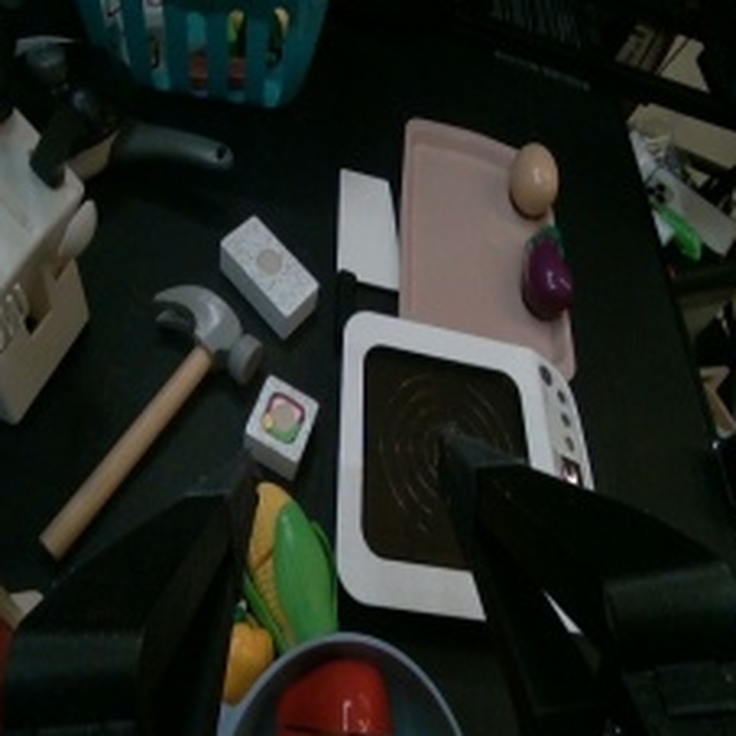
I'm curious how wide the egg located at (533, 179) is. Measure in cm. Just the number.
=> 4.2
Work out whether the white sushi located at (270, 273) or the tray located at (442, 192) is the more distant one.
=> tray
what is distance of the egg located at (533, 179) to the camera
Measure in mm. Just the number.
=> 458
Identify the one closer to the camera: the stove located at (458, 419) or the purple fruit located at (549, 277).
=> stove
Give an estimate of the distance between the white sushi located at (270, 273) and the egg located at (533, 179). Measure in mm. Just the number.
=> 256
